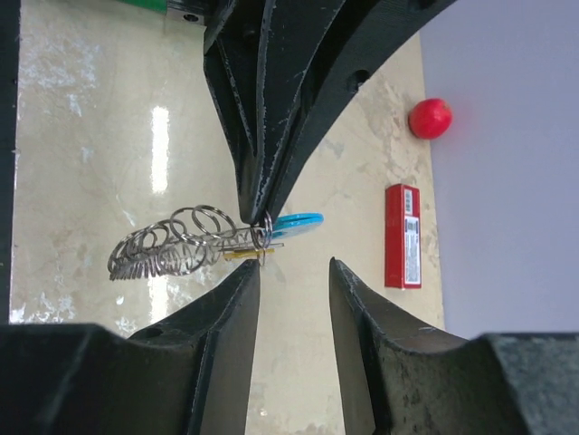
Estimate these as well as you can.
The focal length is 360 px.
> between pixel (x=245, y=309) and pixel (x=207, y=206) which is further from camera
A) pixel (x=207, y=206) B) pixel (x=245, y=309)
A)
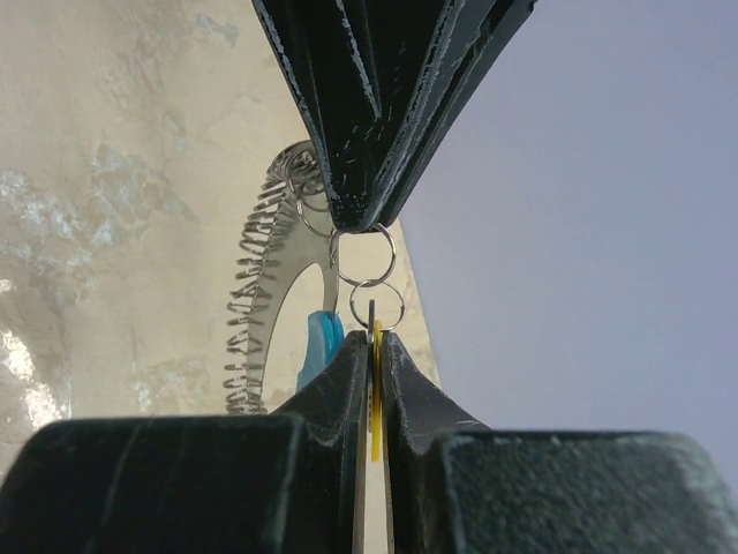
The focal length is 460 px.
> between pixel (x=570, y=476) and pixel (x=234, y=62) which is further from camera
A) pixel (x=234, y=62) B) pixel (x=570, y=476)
A)
